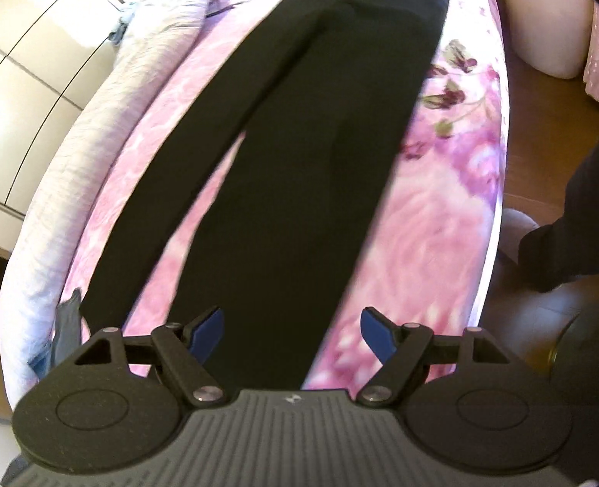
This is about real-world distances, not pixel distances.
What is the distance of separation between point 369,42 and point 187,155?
359 millimetres

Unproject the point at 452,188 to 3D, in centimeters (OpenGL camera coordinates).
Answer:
(15.0, 5.5, -25.1)

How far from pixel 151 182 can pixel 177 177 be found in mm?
84

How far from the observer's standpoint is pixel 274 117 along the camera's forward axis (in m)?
0.39

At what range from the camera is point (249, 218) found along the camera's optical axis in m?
0.34

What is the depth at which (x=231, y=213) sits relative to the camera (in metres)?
0.36

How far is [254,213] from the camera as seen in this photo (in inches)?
13.27

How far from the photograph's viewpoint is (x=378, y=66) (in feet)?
1.13

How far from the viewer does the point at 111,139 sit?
61.8cm

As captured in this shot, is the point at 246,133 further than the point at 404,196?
Yes

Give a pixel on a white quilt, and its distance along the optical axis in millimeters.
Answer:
[79,161], 569 millimeters

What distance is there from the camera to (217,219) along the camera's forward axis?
36.5cm

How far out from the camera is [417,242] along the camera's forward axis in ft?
0.81

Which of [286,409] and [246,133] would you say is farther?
[246,133]

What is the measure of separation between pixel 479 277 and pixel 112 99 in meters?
0.93

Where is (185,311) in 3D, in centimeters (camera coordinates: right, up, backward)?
(-14.5, -8.6, -33.9)

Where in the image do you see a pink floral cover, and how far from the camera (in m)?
[433,235], 0.244 m

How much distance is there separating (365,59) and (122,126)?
0.65 m

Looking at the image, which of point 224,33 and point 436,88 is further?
point 224,33
